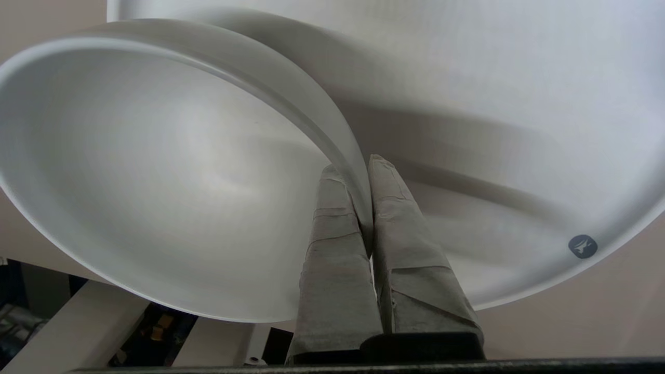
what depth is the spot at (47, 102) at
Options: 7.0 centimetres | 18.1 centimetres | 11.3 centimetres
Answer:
11.3 centimetres
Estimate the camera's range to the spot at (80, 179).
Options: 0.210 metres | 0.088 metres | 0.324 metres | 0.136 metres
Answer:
0.136 metres
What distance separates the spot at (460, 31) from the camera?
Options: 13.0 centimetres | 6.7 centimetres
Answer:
13.0 centimetres
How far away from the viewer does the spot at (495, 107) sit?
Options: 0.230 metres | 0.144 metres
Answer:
0.144 metres
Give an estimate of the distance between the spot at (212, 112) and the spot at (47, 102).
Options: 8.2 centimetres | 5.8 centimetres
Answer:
5.8 centimetres
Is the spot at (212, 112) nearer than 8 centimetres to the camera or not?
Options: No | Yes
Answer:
No
